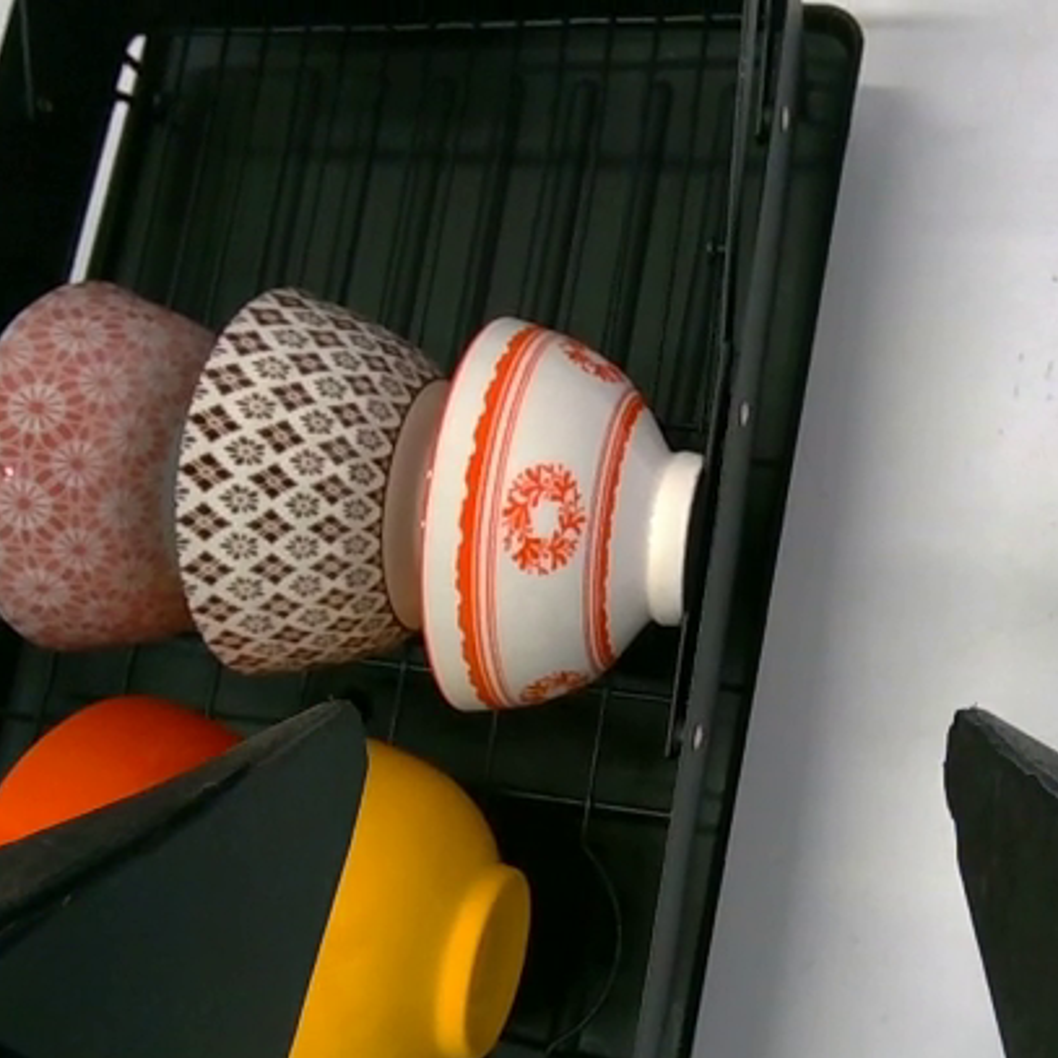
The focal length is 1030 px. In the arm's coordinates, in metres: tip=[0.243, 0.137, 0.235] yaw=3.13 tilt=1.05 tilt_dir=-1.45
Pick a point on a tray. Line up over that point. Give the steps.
Tray: at (606, 167)
Spot straight below the gripper: (815, 759)
Error right in the image ≈ -0.072 m
Error up in the image ≈ 0.221 m
Image right, in the arm's axes = (cos(yaw), sin(yaw)) = (cos(3.13), sin(3.13)) = (-1.000, 0.012)
Image up, in the arm's axes = (-sin(yaw), cos(yaw)) = (-0.012, -1.000)
Move = error right × image right + error up × image up = -0.072 × (-1.000, 0.012) + 0.221 × (-0.012, -1.000) = (0.069, -0.222) m
New position = tip + move = (0.243, 0.137) + (0.069, -0.222) = (0.312, -0.085) m
Length of the move = √(0.069² + (-0.222)²) = 0.232 m
Lined up to begin with (within 0.02 m)? 0.232 ≥ 0.02, so no
